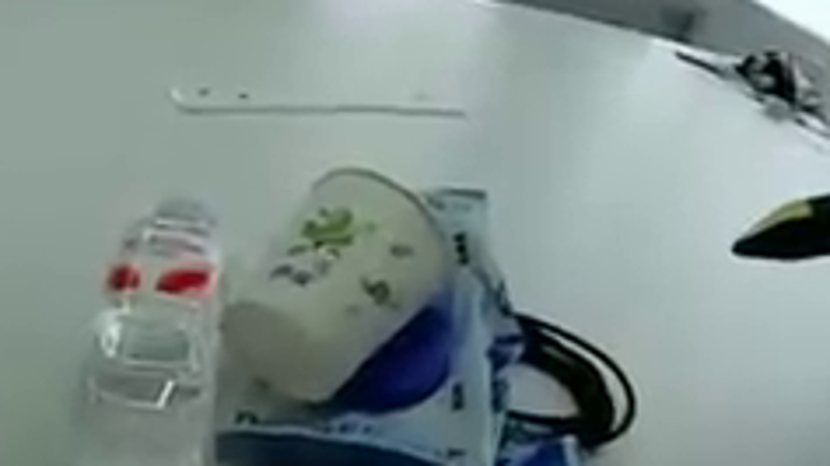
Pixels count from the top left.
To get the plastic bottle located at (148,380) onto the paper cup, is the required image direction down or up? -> Up.
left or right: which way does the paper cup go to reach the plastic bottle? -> Left.
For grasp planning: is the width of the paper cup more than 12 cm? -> No.
